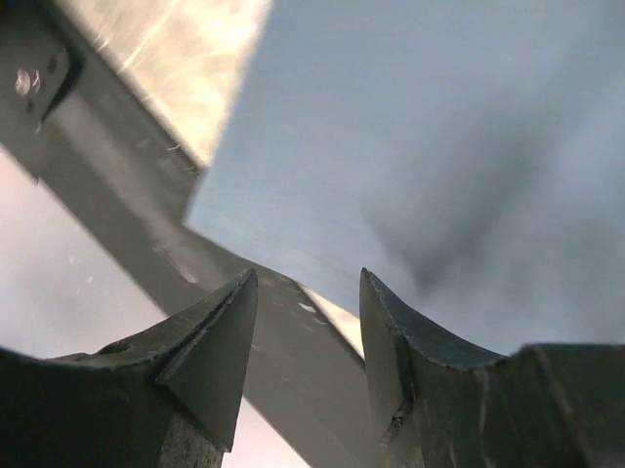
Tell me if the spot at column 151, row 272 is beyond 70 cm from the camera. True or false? false
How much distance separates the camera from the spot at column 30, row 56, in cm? 24.1
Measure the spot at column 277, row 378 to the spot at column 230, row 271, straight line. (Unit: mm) 100
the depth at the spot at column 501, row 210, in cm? 19.8
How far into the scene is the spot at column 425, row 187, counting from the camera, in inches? 8.1
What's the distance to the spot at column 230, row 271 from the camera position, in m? 0.273
